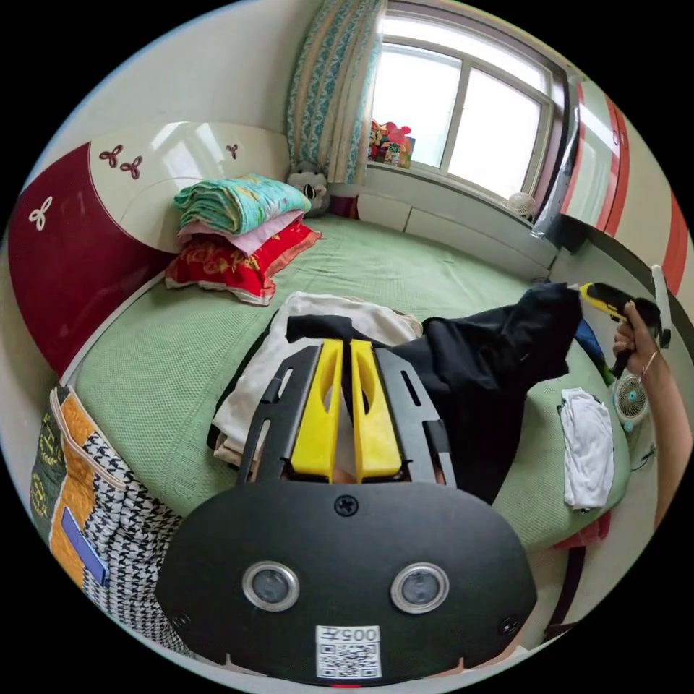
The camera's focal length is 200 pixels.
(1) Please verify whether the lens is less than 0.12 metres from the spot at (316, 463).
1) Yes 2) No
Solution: 1
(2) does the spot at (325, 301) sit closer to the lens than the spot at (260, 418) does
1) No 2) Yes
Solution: 1
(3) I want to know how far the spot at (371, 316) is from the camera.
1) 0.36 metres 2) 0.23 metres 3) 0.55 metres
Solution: 1
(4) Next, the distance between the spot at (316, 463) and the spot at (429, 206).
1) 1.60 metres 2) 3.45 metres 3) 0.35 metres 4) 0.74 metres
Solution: 1
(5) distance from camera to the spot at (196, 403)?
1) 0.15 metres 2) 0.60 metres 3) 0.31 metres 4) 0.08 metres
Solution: 3
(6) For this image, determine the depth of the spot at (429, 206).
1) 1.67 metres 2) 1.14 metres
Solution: 2
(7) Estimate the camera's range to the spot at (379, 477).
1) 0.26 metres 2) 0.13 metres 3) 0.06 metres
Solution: 3
